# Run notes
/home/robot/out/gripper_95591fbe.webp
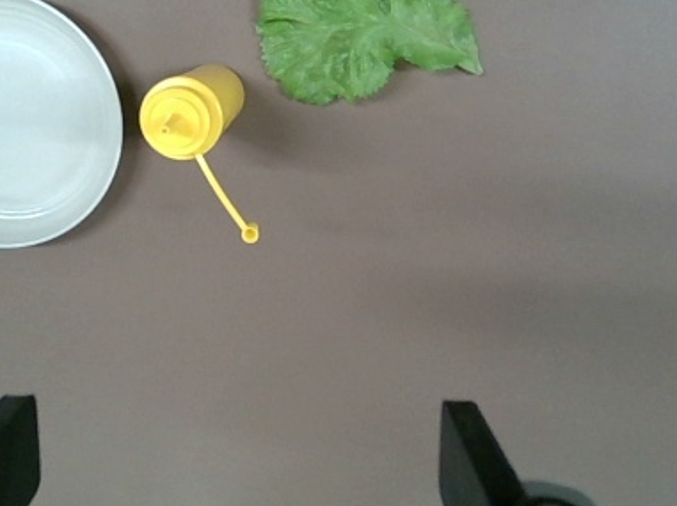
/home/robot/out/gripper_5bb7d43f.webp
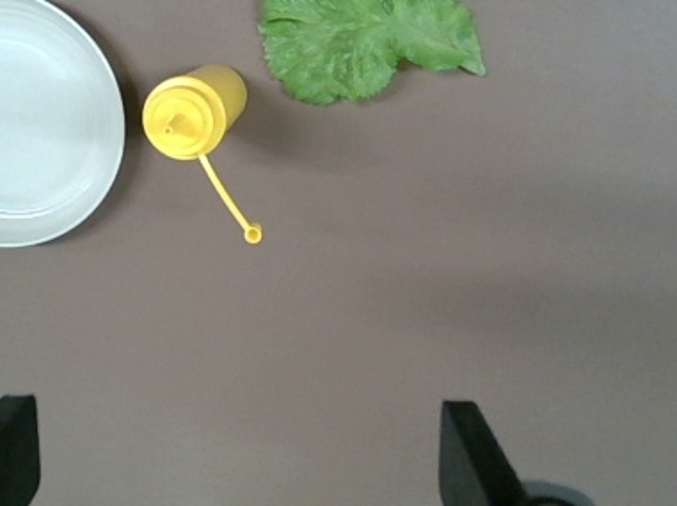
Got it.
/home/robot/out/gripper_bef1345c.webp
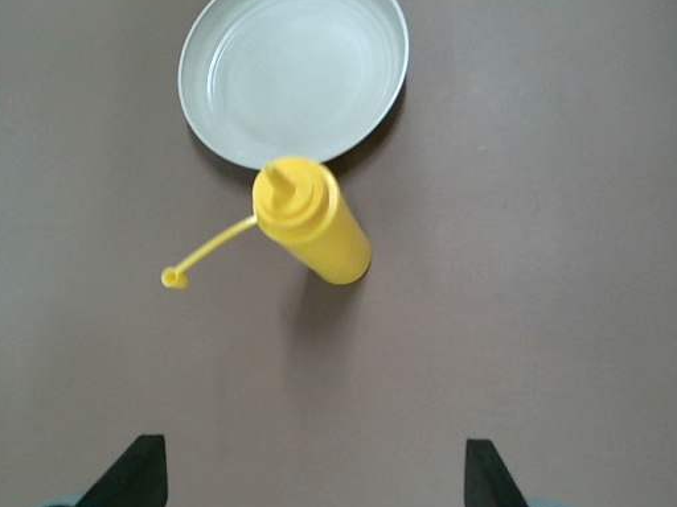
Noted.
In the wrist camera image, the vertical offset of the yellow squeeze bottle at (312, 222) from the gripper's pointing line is 0.07 m up.
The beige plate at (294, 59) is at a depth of 0.44 m.
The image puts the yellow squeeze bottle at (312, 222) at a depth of 0.26 m.
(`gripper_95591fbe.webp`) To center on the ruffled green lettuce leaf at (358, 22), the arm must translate right.
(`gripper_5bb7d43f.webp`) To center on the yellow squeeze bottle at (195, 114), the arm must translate left.
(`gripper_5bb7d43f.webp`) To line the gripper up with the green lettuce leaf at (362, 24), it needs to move 0.07 m to the right.
